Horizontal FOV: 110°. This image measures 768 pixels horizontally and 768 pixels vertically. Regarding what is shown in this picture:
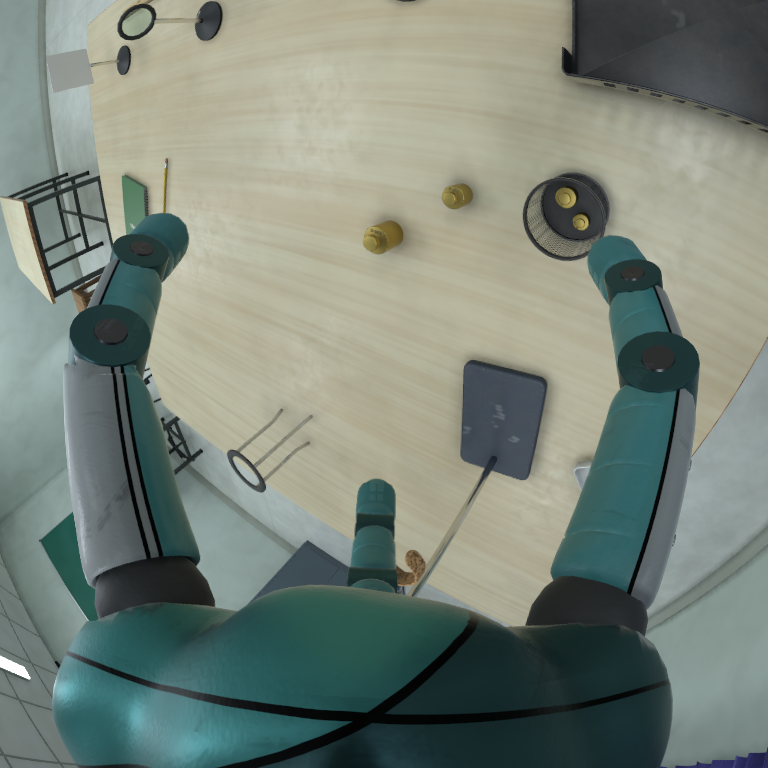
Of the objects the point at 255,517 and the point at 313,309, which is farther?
the point at 255,517

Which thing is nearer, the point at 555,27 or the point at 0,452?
the point at 555,27

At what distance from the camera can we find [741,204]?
273mm

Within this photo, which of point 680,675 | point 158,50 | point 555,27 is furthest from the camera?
point 680,675

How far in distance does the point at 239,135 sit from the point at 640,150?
63.4 centimetres

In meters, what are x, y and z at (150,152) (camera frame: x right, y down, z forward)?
(-0.574, -0.569, 0.749)

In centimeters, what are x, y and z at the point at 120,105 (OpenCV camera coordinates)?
(-70.5, -74.5, 71.7)

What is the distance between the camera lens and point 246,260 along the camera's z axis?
761 mm

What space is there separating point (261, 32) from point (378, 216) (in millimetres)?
389

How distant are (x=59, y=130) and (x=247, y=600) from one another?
224.39 inches

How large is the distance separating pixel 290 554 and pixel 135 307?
4.801 meters

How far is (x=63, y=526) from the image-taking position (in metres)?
4.019

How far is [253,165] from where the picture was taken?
614mm

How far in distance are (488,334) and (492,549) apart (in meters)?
0.528

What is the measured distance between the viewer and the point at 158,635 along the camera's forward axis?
0.115 ft

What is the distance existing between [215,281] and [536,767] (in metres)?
0.975

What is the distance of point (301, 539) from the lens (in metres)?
4.076

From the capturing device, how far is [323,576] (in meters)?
3.655

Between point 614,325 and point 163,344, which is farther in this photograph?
point 163,344

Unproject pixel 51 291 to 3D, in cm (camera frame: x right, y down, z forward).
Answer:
(-258.7, -72.0, 229.1)

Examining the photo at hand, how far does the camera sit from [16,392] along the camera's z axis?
12.240 feet

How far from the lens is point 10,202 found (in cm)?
210.8

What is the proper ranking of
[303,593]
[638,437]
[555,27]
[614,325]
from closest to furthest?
[303,593], [638,437], [614,325], [555,27]
